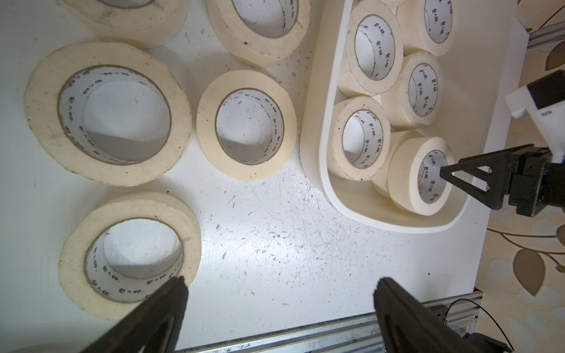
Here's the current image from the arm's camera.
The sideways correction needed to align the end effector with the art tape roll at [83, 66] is 162 millimetres to the left.
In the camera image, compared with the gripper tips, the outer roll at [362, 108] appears higher.
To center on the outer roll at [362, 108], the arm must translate right.
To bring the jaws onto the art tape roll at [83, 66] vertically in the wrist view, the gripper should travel 90 millimetres up.
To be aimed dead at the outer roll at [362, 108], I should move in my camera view up.
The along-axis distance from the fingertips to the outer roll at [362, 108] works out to 228 millimetres.
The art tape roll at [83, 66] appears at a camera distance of 161 millimetres.
